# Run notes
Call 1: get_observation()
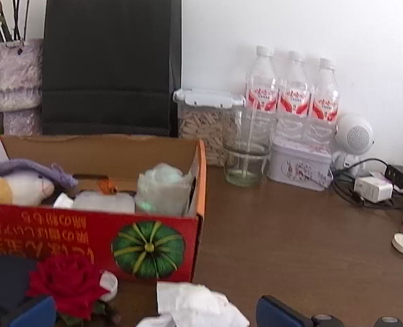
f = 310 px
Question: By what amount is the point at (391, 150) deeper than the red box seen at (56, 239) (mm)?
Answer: Close to 379 millimetres.

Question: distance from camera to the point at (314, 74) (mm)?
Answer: The camera is 561 millimetres from the point at (314, 74).

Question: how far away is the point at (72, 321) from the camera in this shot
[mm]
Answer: 185 millimetres, roughly.

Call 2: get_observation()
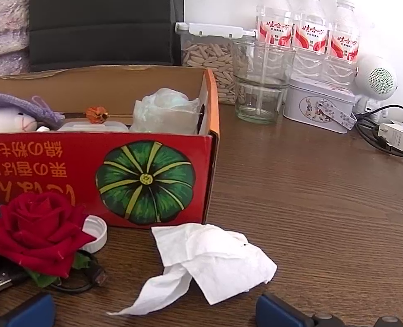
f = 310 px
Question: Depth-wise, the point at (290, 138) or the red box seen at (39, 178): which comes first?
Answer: The red box seen at (39, 178) is nearer.

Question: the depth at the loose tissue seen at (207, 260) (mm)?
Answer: Around 145 millimetres.

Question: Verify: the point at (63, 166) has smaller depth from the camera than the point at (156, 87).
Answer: Yes

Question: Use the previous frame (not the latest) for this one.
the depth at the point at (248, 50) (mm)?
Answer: Approximately 583 millimetres.

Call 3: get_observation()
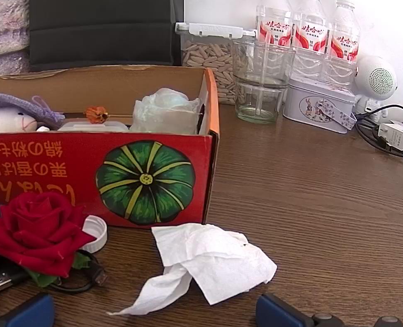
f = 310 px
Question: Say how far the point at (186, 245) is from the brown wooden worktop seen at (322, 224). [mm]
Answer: That's roughly 134 millimetres.

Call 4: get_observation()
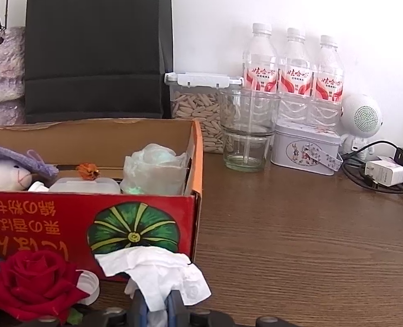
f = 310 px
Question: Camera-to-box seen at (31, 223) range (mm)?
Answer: I'd say 177 millimetres.

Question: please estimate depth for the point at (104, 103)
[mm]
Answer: The point at (104, 103) sits about 482 millimetres away.

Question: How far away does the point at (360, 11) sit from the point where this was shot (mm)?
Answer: Depth: 495 millimetres.

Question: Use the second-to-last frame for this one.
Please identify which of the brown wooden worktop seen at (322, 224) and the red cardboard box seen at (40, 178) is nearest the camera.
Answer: The red cardboard box is nearer.

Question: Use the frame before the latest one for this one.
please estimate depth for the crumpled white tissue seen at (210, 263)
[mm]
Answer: Around 132 millimetres.

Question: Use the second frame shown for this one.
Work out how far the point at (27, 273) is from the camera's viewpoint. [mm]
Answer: Its depth is about 146 millimetres.

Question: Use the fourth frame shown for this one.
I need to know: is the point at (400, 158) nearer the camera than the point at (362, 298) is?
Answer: No

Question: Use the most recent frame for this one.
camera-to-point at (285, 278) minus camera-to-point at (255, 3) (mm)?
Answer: Something like -298 millimetres.

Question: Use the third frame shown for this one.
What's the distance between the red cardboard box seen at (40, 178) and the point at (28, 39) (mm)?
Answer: About 438 millimetres, straight-line.

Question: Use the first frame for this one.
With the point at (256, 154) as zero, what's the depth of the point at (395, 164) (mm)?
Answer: 150 millimetres, approximately.

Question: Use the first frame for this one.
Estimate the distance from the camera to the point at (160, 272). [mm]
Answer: Around 239 millimetres.

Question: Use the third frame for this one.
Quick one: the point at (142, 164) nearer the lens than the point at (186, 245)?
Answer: No

